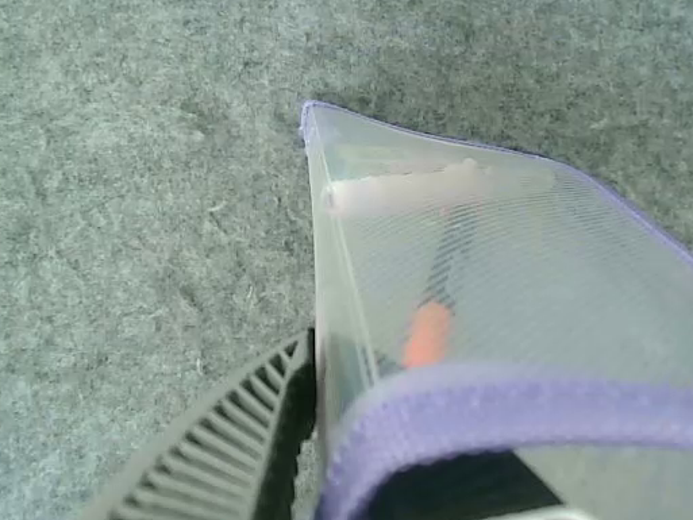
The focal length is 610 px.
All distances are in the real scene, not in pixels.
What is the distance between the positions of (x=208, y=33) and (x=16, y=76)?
0.083 meters

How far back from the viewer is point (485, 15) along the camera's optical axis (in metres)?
0.279

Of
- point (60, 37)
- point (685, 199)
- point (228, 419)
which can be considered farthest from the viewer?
point (685, 199)

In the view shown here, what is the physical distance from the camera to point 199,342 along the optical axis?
275 millimetres

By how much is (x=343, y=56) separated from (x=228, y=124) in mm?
60

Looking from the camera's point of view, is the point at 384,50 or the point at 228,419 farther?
the point at 384,50

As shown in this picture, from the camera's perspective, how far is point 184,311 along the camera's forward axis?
27.4 centimetres

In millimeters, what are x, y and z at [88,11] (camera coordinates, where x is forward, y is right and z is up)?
(267, -111, 107)

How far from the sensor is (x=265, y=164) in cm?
27.4

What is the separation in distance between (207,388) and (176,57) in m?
0.147

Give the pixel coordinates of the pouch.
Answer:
[516, 274]

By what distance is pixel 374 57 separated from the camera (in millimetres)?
276

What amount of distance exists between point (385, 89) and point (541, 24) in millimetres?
79

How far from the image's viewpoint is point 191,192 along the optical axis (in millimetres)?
272

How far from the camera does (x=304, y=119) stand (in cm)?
27.5

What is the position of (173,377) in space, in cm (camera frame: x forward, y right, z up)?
(27.5, -7.7, -5.2)

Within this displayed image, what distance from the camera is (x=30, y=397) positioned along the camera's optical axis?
0.888 feet

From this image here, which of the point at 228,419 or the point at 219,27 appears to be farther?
the point at 219,27
